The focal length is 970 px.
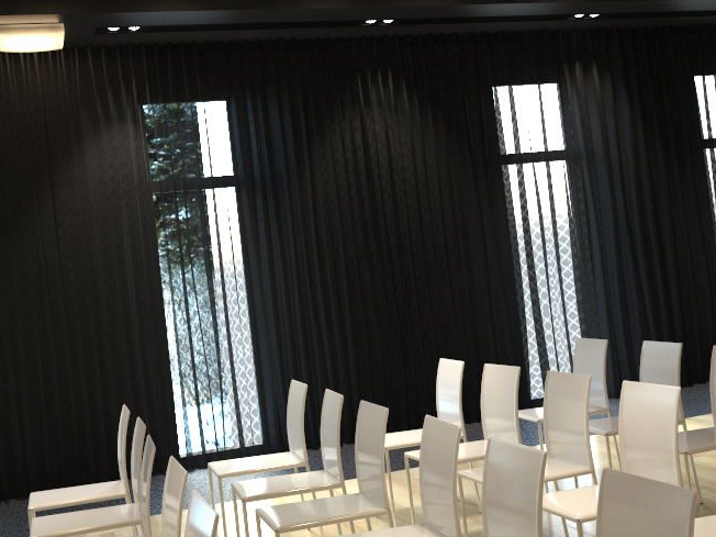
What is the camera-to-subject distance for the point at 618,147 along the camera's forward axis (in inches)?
359

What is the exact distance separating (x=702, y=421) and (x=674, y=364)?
2551 mm

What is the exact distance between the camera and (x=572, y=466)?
4.48m

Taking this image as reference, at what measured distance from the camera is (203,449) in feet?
25.6

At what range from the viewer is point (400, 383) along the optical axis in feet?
27.5

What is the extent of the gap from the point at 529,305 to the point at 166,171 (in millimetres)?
3429

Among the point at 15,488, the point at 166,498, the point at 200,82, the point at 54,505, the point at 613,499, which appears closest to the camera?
the point at 613,499

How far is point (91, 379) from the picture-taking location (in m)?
7.64

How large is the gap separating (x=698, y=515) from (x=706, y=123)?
5.36 meters

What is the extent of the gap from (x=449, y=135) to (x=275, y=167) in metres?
1.64

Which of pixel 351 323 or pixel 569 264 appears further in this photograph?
pixel 569 264

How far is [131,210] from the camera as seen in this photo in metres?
7.73

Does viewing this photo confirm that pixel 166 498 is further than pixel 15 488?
No

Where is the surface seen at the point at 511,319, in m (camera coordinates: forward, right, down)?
(8.82, 1.38, 0.45)

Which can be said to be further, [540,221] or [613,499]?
[540,221]

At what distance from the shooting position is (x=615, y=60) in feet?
30.2

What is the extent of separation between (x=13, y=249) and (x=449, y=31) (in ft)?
13.9

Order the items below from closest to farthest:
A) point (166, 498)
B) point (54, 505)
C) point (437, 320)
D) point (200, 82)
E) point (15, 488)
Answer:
1. point (166, 498)
2. point (54, 505)
3. point (15, 488)
4. point (200, 82)
5. point (437, 320)

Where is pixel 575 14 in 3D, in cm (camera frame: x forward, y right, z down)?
(868, 195, -227)

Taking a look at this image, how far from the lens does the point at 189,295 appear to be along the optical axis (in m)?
7.90

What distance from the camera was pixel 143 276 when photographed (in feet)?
25.2

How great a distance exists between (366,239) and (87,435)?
108 inches

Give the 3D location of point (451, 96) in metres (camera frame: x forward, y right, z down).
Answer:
(8.72, 0.84, -1.55)
